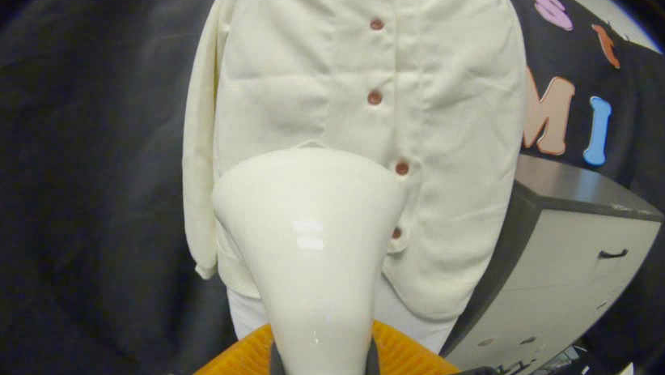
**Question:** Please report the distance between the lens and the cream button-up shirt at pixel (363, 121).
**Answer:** Roughly 22.9 centimetres.

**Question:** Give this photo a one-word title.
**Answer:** Shirt

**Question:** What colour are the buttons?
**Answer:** The buttons are reddish brown.

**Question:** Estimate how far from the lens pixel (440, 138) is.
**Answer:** Roughly 22.4 centimetres.

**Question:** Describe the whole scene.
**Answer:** A cream button-up shirt is spread out in front of a black cloth backdrop, with a glossy white flared object in the foreground. On the right are a cabinet with a light front and some colourful letter shapes on the dark cloth. Ribbed orange-yellow pieces show at the bottom edge.

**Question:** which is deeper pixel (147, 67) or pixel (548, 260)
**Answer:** Pixel (147, 67).

